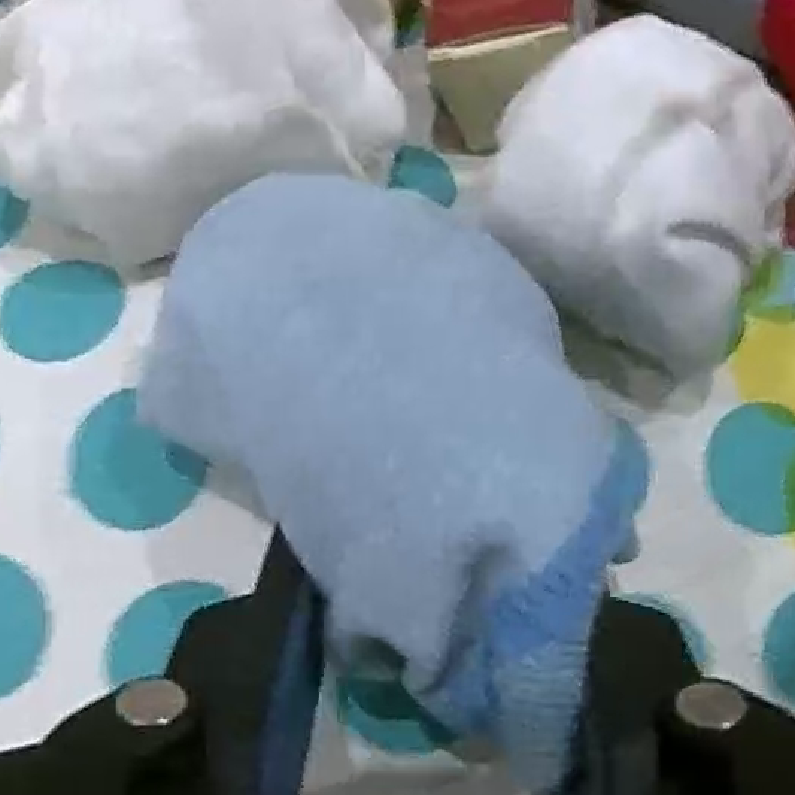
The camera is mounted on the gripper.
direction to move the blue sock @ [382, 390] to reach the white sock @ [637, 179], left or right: right
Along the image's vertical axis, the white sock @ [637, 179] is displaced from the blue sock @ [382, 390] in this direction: up.
